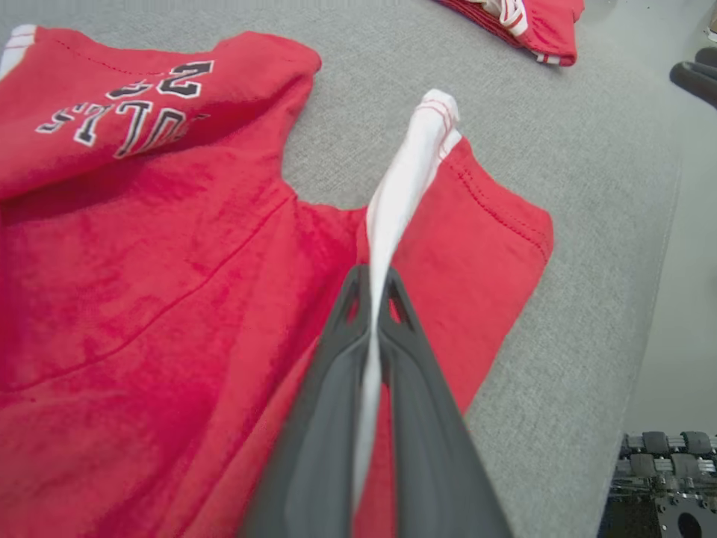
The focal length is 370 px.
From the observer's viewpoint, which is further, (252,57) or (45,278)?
(252,57)

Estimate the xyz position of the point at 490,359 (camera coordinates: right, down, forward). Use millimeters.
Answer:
(50, 34, 139)

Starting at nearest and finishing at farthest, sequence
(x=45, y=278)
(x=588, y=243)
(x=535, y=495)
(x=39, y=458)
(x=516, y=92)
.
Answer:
1. (x=39, y=458)
2. (x=45, y=278)
3. (x=535, y=495)
4. (x=588, y=243)
5. (x=516, y=92)

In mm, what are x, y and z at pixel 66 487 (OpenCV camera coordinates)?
(-60, 45, 74)

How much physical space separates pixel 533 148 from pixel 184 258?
8.22 inches

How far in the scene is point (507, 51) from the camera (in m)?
0.28

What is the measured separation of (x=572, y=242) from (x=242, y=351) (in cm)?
17.7

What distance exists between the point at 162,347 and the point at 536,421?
0.14 meters

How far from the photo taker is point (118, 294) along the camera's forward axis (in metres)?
0.11

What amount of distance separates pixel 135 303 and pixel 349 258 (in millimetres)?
72

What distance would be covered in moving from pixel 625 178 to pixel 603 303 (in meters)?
0.12

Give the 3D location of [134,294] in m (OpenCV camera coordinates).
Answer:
(-0.070, 0.008, 0.114)

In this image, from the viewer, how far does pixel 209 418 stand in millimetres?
100

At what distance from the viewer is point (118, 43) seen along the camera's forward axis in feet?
0.63

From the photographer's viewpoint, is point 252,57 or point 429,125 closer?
point 429,125

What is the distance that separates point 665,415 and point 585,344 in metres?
0.56

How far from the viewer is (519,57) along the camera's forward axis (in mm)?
284

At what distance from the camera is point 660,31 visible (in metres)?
1.59

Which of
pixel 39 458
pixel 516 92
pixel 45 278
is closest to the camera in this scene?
pixel 39 458

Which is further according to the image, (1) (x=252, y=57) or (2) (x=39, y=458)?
(1) (x=252, y=57)

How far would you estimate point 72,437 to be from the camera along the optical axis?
0.253 feet

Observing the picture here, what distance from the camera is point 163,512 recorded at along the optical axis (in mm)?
85

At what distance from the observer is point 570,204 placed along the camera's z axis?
0.21 m
